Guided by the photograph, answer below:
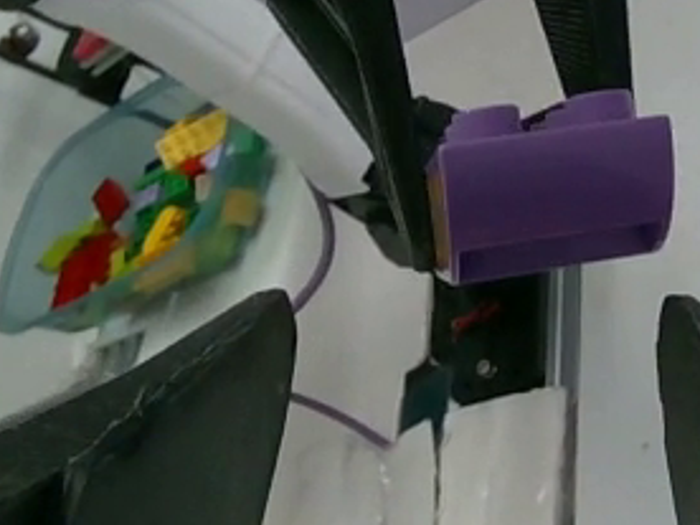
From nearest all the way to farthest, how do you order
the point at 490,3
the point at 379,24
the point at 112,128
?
the point at 379,24
the point at 490,3
the point at 112,128

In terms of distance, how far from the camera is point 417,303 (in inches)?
29.35

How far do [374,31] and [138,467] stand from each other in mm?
92

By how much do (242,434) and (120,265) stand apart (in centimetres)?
94.2

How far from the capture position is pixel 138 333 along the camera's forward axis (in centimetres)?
102.4

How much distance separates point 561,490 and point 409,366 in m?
0.186

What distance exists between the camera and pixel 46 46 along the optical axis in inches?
95.89

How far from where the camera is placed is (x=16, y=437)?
0.319 ft

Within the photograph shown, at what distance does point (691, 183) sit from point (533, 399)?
0.538 feet

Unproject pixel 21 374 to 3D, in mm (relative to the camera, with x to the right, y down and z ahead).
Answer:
(-365, 123, 1208)

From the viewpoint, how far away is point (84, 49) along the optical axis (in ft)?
4.862

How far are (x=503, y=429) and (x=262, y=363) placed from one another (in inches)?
19.45

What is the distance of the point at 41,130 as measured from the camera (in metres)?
2.565

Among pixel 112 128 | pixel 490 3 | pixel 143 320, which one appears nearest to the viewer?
pixel 490 3

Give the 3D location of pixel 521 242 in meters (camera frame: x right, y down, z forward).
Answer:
(0.024, -0.003, 0.136)

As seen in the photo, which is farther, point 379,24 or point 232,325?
point 379,24

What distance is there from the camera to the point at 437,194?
0.144 m

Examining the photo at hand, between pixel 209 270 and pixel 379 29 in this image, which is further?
pixel 209 270

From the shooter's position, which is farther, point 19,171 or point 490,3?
point 19,171

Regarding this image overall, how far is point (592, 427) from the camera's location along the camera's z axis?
1.848 feet

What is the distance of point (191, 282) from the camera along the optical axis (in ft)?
3.228

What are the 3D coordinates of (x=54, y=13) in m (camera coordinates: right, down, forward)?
(-0.144, -0.123, 0.509)
